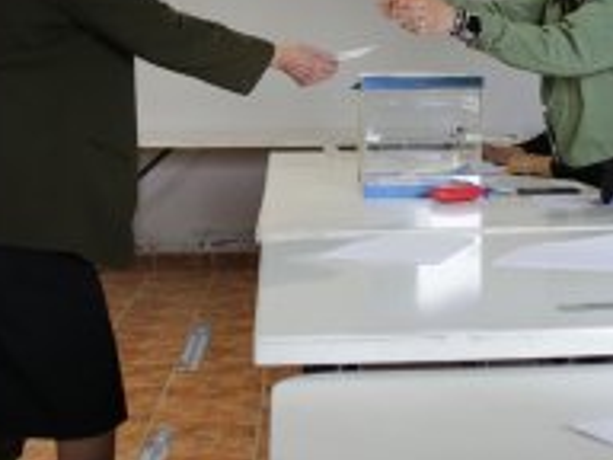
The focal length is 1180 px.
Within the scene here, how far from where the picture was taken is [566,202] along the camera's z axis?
2404 mm

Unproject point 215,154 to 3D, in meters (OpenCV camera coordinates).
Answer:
(-0.46, -0.39, 6.08)

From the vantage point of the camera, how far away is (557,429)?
1053mm

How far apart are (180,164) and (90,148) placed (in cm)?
429

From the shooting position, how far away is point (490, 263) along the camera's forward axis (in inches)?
66.1

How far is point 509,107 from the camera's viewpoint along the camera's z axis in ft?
19.5

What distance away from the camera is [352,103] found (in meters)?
5.81

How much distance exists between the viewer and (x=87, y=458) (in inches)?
78.0

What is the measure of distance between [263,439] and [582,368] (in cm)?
192

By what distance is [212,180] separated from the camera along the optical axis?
6108 mm

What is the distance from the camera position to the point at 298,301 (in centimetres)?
145

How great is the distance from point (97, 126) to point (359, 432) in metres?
0.91

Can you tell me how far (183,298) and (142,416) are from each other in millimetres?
1836

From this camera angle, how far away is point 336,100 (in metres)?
5.85

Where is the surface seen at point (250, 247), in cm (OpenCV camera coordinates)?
(-28, 8, 619)

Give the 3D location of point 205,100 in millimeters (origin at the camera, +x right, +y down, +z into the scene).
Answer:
(-497, -655, 5933)

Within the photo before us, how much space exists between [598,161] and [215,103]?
138 inches
